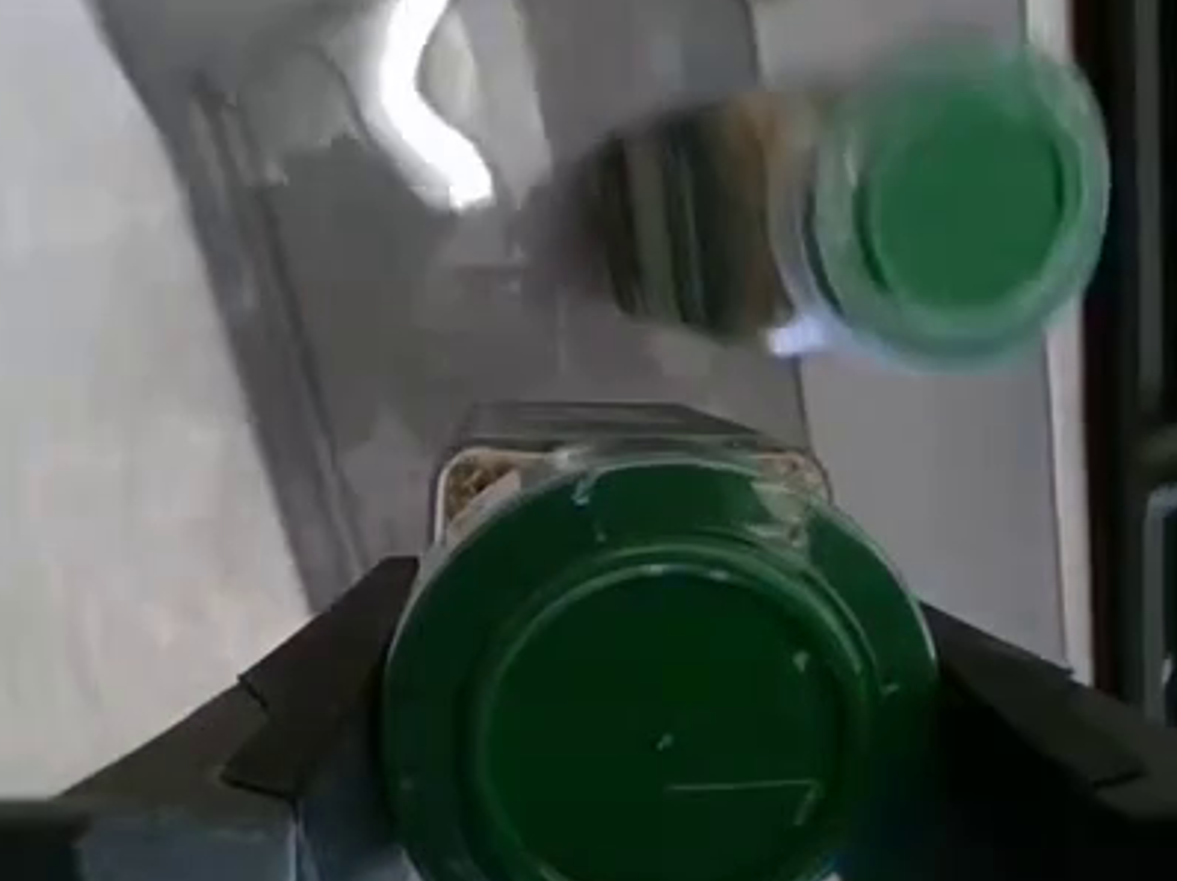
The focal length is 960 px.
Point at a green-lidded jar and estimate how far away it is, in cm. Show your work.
Pixel: (660, 672)
Edges: (385, 684), (930, 684)
Size in pixels = 930 - 385 = 545 px
Actual size ≈ 4.4 cm
Depth = focal length × actual size / size in pixels = 960 × 4.4 / 545 = 7.8 cm
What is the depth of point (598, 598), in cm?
7.5
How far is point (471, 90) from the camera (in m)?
0.22
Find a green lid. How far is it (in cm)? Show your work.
Pixel: (956, 223)
Edges: (950, 354), (968, 47)
Size in pixels = √((968 - 950)² + (354 - 47)²) = 308 px
Actual size ≈ 4.0 cm
Depth = focal length × actual size / size in pixels = 960 × 4.0 / 308 = 12.5 cm
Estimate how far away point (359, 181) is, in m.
0.22
